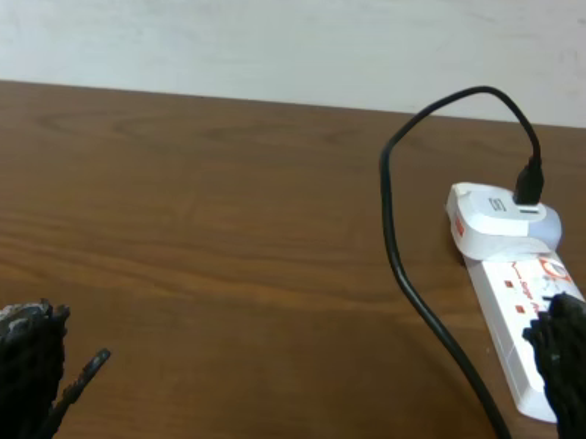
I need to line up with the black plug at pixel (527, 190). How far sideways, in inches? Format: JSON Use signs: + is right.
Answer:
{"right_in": 6.5}
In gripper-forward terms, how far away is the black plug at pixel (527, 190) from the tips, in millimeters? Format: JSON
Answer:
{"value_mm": 230}
